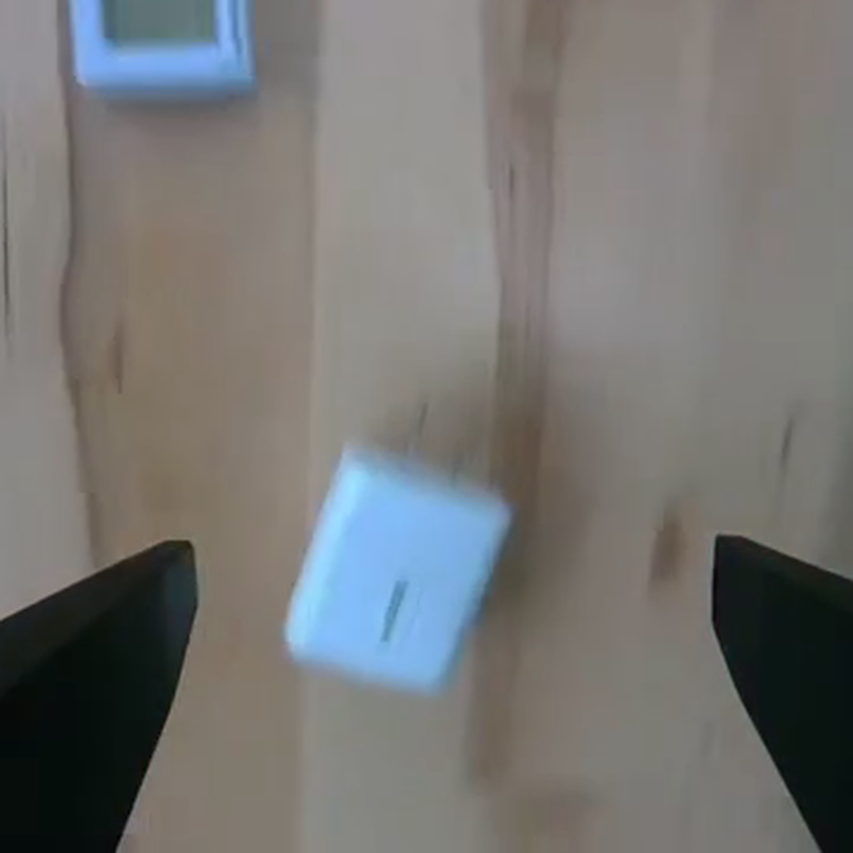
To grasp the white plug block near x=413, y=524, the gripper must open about 38 mm.
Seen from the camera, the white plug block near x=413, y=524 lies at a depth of 159 mm.
